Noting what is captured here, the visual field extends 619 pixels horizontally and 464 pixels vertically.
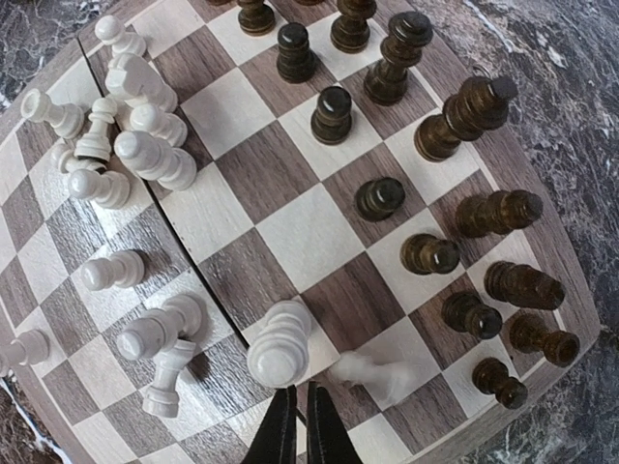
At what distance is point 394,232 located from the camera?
4.82 inches

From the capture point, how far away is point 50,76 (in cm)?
13.0

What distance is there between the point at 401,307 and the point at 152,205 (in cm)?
10.7

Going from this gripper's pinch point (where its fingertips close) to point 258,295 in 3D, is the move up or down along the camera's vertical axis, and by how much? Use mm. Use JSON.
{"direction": "up", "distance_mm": 28}

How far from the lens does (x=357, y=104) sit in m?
0.124

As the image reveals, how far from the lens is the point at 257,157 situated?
4.91 inches

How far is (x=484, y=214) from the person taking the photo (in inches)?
3.98

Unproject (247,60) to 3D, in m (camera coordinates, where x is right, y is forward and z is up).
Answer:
(-0.023, 0.126, 0.073)

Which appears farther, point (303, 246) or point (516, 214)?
point (303, 246)

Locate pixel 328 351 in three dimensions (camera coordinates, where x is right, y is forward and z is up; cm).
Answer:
(1.1, 12.2, -4.6)

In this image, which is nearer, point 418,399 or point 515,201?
point 515,201

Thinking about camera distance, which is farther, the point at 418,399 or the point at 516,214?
the point at 418,399

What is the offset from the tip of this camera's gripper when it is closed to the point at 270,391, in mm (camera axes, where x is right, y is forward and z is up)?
(-13, 29, -12)

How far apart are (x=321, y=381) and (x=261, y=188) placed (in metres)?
0.079

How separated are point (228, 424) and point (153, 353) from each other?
0.058m

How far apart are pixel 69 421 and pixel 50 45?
0.238 meters

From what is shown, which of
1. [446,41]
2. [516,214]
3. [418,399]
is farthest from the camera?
[446,41]

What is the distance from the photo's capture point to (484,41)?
0.480 ft

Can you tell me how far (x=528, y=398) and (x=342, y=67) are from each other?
17.3cm

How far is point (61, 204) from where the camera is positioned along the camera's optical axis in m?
0.129

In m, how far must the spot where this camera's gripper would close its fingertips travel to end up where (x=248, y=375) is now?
0.037

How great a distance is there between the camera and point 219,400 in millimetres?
124

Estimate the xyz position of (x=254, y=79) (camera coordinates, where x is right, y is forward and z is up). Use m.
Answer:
(-0.019, 0.126, 0.063)

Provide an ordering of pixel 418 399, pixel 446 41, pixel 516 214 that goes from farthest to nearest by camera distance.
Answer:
pixel 446 41, pixel 418 399, pixel 516 214

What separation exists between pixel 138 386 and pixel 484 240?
16.1 cm

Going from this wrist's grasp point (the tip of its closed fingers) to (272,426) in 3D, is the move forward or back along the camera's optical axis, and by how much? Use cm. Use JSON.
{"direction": "back", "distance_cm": 2.3}

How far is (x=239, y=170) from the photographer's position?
125 mm
